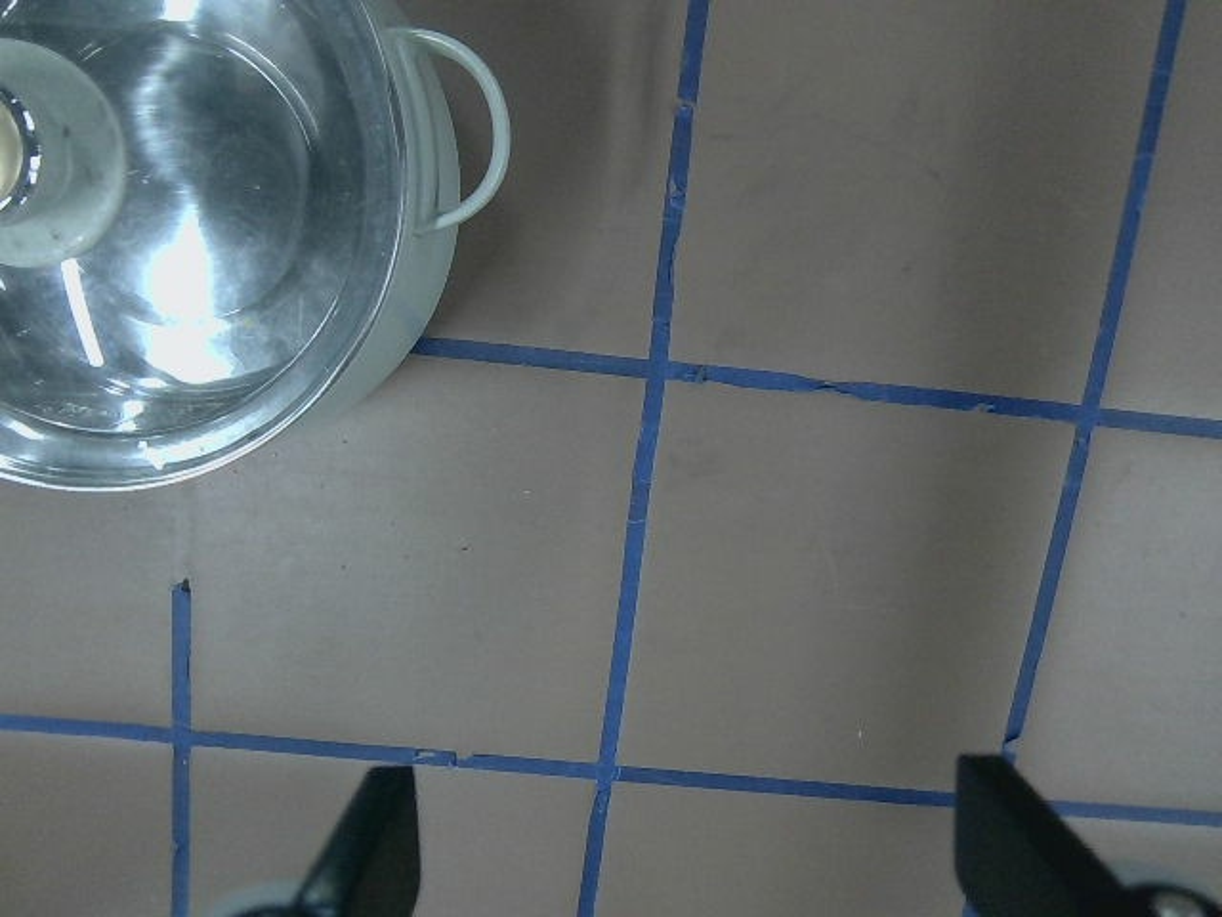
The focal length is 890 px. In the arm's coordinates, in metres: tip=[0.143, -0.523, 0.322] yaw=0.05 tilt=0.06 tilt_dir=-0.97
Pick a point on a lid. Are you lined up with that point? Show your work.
Lid: at (201, 151)
Where the gripper would land: (621, 471)
Error right in the image: about -0.172 m
Error up in the image: about 0.153 m
Image right, in the arm's axes = (cos(yaw), sin(yaw)) = (cos(0.05), sin(0.05)) = (0.999, 0.050)
Image up, in the arm's axes = (-sin(yaw), cos(yaw)) = (-0.050, 0.999)
Move = error right * image right + error up * image up = -0.172 * (0.999, 0.050) + 0.153 * (-0.050, 0.999) = (-0.179, 0.144) m
Target = tip + move = (0.143, -0.523) + (-0.179, 0.144) = (-0.036, -0.379) m
Length of the move = sqrt((-0.179)^2 + 0.144^2) = 0.230 m
Lined up (within 0.02 m)? 0.230 >= 0.02, so no
